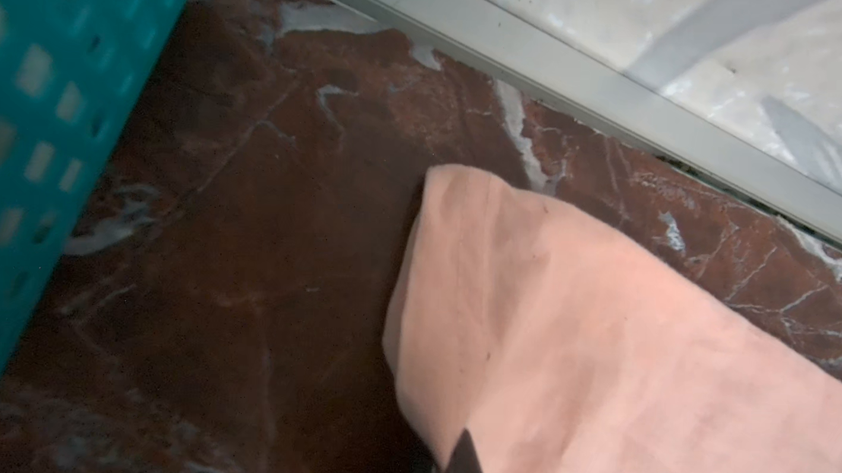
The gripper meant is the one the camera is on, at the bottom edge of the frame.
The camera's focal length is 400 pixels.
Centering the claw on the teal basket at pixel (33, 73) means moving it 6.5 cm left and 8.0 cm up.
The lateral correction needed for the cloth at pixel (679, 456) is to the right.
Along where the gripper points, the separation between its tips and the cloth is 2.0 cm.
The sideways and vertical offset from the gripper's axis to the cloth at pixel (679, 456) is 7.5 cm right and 3.0 cm down.
